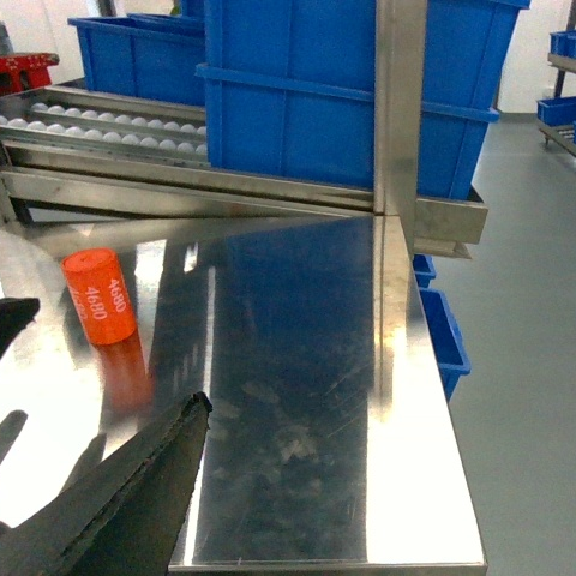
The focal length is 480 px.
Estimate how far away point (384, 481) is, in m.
0.32
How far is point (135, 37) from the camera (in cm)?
110.0
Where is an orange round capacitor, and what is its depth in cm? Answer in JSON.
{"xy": [91, 270], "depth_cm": 42.3}
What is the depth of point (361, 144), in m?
0.78
